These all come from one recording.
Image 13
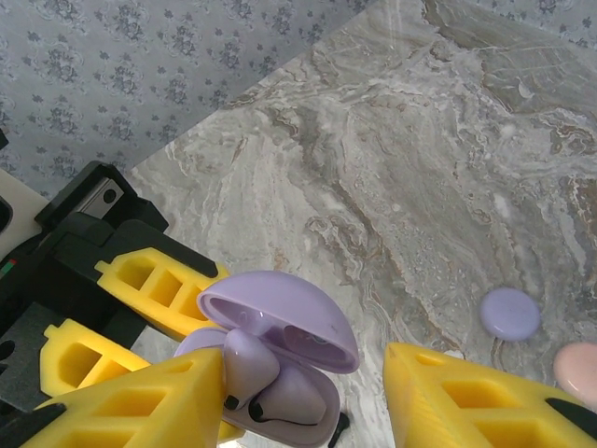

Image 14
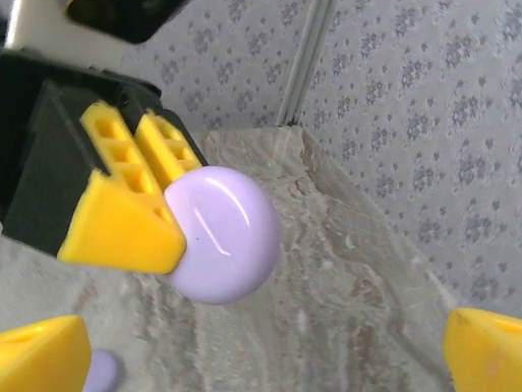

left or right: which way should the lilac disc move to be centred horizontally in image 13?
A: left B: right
A
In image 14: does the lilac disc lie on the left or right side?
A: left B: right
A
